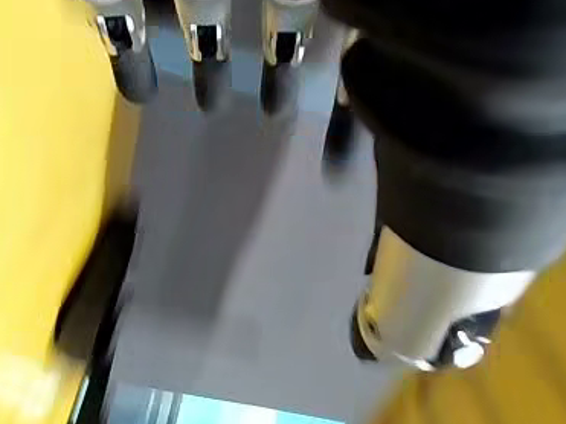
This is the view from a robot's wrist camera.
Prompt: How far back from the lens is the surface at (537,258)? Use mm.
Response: 76 millimeters, roughly.

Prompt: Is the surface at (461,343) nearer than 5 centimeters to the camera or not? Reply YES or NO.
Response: NO

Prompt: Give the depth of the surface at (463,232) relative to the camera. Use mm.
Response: Looks like 72 millimeters.

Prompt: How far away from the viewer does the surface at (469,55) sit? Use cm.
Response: 5.3 centimeters, roughly.

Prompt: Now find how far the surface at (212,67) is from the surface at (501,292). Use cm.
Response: The distance is about 12.7 centimeters.

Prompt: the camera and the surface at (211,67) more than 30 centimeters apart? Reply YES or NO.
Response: NO

